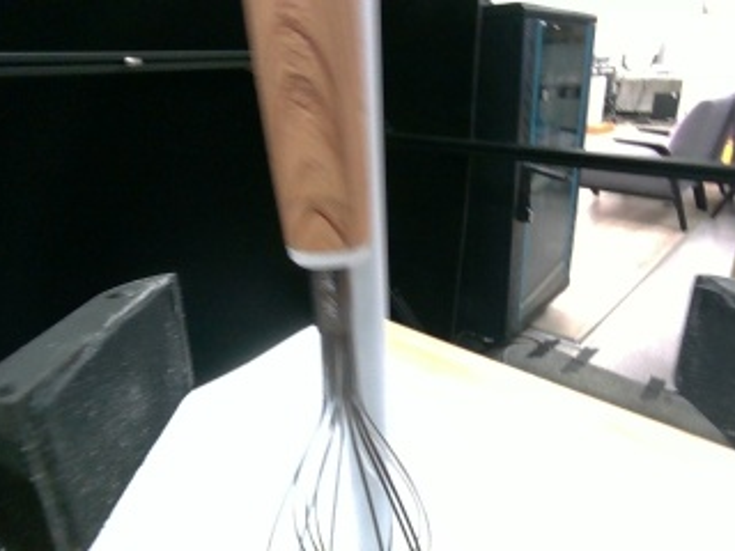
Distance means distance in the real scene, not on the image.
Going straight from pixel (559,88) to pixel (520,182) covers 0.4 metres.
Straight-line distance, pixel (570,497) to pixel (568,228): 1.9 metres.
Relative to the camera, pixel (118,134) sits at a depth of 1.1 metres.
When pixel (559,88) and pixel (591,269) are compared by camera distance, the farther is pixel (591,269).
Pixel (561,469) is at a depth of 0.4 metres.
